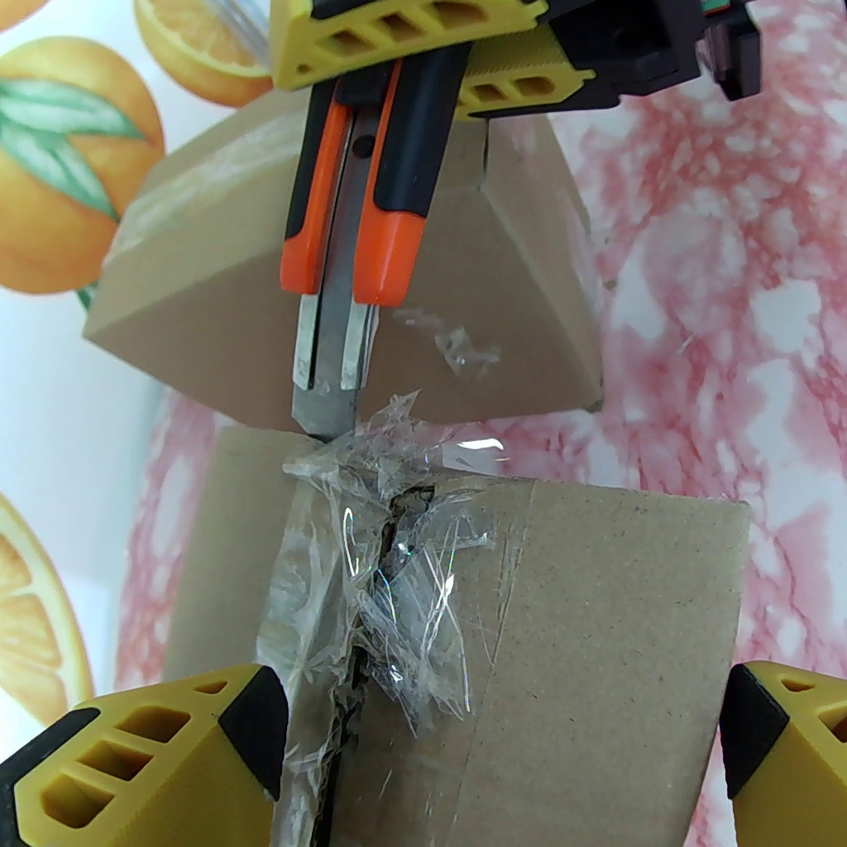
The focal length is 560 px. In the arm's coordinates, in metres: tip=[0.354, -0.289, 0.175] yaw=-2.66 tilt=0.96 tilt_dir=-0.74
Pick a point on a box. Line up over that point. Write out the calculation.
Box: at (613, 594)
Where the gripper would land: (475, 683)
Offset right in the image ≈ 0.025 m
Offset up in the image ≈ 0.016 m
Image right, in the arm's axes = (cos(yaw), sin(yaw)) = (cos(-2.66), sin(-2.66)) = (-0.886, -0.463)
Image up, in the arm's axes = (-sin(yaw), cos(yaw)) = (0.463, -0.886)
Move = offset right · image right + offset up · image up = 0.025 · (-0.886, -0.463) + 0.016 · (0.463, -0.886) = (-0.015, -0.026) m
New position = tip + move = (0.354, -0.289) + (-0.015, -0.026) = (0.339, -0.315) m
Distance to move = √((-0.015)² + (-0.026)²) = 0.030 m
Lined up before the move (within 0.02 m)? 0.030 ≥ 0.02, so no
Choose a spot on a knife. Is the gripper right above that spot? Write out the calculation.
Knife: at (398, 164)
Where the gripper would land: (475, 683)
Offset right in the image ≈ 0.001 m
Offset up in the image ≈ 0.091 m
Image right, in the arm's axes = (cos(yaw), sin(yaw)) = (cos(-2.66), sin(-2.66)) = (-0.886, -0.463)
Image up, in the arm's axes = (-sin(yaw), cos(yaw)) = (0.463, -0.886)
Move = offset right · image right + offset up · image up = 0.001 · (-0.886, -0.463) + 0.091 · (0.463, -0.886) = (0.041, -0.081) m
New position = tip + move = (0.354, -0.289) + (0.041, -0.081) = (0.395, -0.370) m
Distance to move = √(0.041² + (-0.081)²) = 0.091 m
Lined up (within 0.02 m)? 0.091 ≥ 0.02, so no
